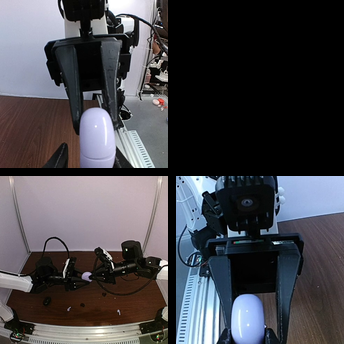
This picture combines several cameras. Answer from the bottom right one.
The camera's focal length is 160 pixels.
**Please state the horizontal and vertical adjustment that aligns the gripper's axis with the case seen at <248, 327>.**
right by 0mm, up by 17mm

